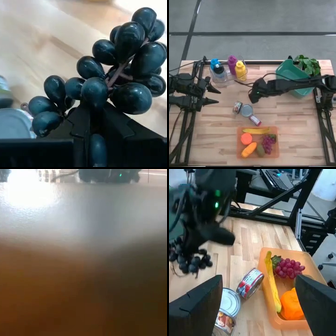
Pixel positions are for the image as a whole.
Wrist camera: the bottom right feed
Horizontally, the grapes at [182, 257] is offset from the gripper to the left.
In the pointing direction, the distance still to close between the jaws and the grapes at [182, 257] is 21.7 cm.
